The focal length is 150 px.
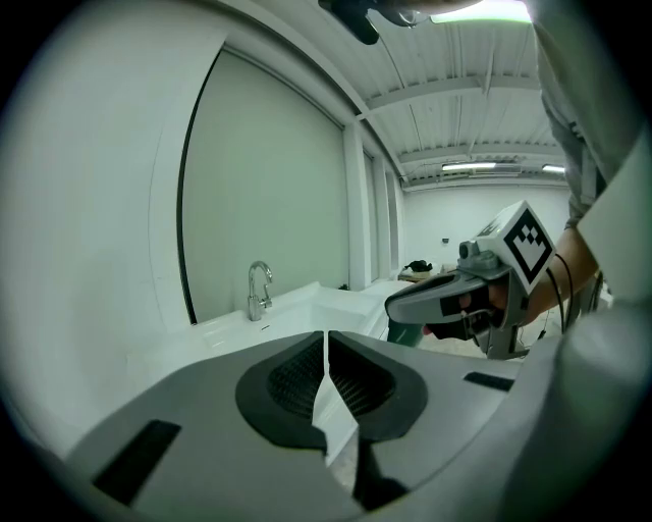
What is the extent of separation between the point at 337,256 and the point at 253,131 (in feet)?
4.049

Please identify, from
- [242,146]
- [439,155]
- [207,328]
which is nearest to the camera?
[207,328]

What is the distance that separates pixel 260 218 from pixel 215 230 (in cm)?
26.4

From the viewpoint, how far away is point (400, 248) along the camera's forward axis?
3255 mm

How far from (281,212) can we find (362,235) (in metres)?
0.975

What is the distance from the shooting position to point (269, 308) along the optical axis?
0.703m

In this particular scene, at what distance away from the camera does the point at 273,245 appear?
35.83 inches

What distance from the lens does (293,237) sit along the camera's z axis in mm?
1045

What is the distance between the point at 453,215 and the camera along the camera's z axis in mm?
3317

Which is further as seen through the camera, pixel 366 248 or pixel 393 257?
pixel 393 257

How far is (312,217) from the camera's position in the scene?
1.196 metres

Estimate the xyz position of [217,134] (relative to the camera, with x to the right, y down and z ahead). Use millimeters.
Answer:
(-550, -642, 553)

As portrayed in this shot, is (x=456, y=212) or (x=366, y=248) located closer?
(x=366, y=248)

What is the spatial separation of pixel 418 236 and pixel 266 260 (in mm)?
4250

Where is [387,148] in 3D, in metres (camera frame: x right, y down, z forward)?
(1.023, -1.847, 2.114)

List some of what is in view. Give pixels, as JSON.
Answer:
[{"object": "faucet", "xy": [257, 288]}]

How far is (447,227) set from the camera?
136.18 inches

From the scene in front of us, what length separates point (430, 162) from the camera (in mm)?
2598
